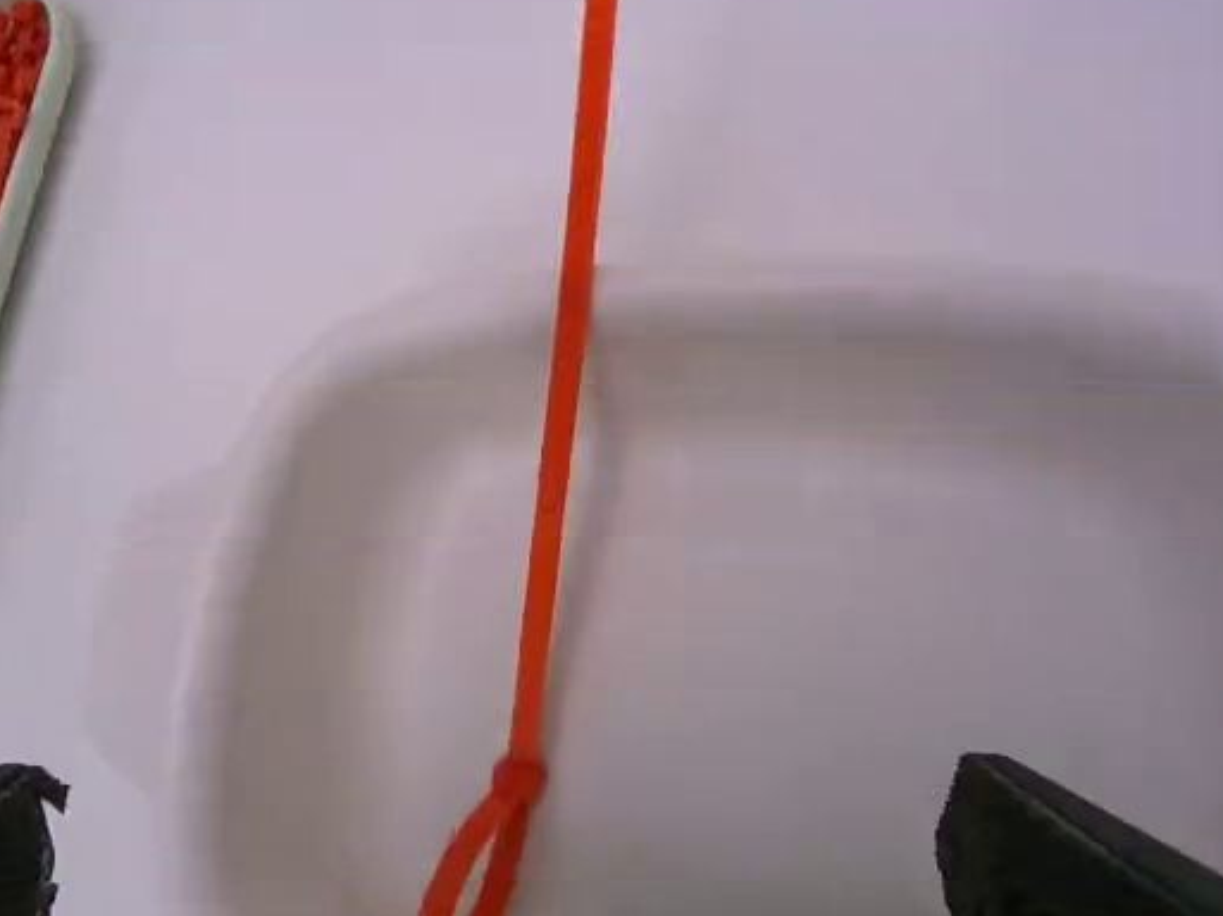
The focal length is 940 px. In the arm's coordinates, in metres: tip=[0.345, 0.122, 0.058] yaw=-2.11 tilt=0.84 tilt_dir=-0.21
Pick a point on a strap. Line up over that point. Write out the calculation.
Strap: pixel (497, 828)
Where the gripper would land: (669, 802)
Error right in the picture ≈ -0.035 m
Error up in the picture ≈ -0.004 m
Picture right, in the arm's axes = (cos(yaw), sin(yaw)) = (cos(-2.11), sin(-2.11)) = (-0.513, -0.858)
Picture up, in the arm's axes = (-sin(yaw), cos(yaw)) = (0.858, -0.513)
Move = error right * picture right + error up * picture up = -0.035 * (-0.513, -0.858) + (-0.004) * (0.858, -0.513) = (0.015, 0.032) m
Target = tip + move = (0.345, 0.122) + (0.015, 0.032) = (0.360, 0.154) m
Length of the move = sqrt(0.015^2 + 0.032^2) = 0.035 m
Lined up to begin with (within 0.02 m)? 0.035 >= 0.02, so no
